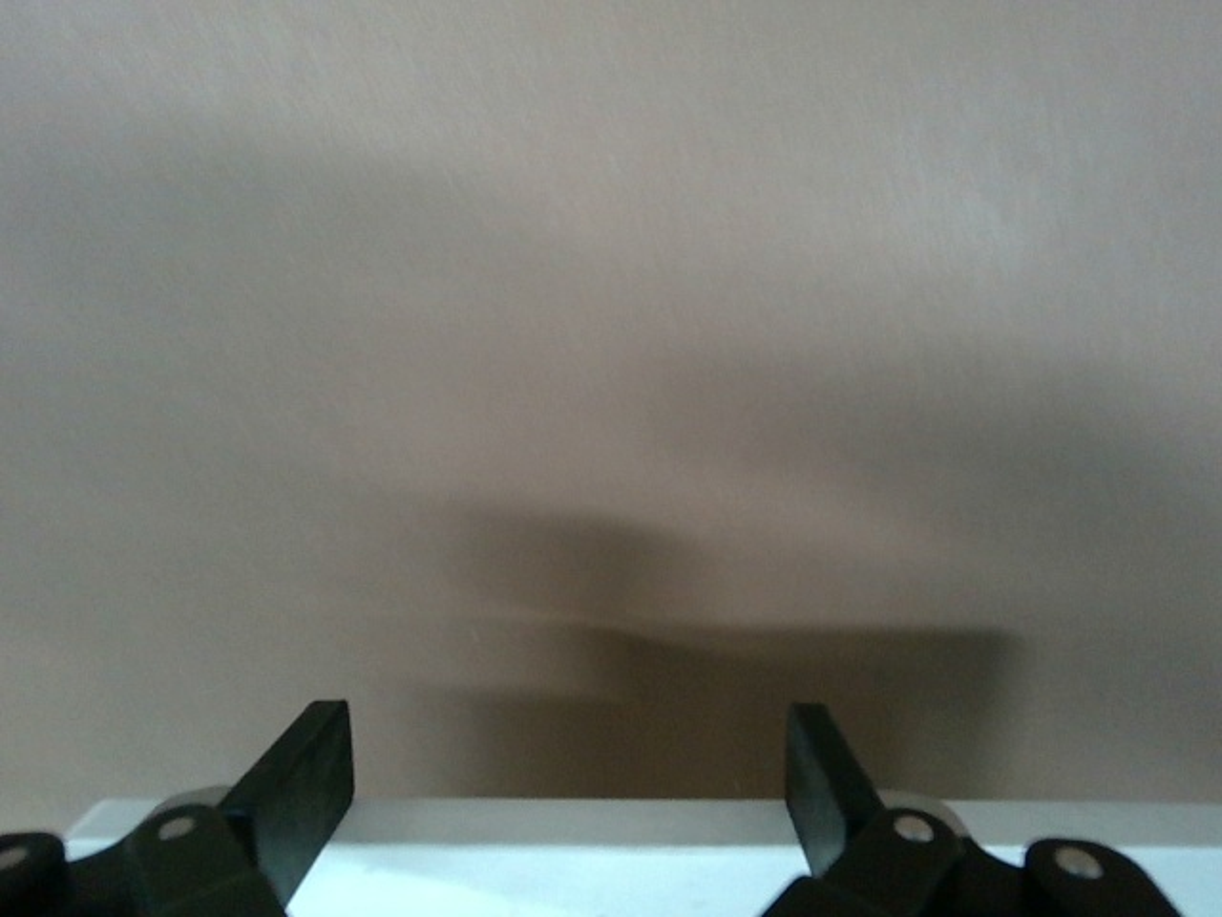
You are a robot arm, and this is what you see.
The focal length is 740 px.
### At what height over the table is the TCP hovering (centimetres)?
roughly 5.4 cm

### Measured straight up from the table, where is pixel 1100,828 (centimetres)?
roughly 7.1 cm

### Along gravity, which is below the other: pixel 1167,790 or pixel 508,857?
pixel 1167,790

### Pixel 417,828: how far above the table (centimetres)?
roughly 7.6 cm

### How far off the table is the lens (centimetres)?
roughly 19.0 cm

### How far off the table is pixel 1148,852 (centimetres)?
roughly 7.6 cm

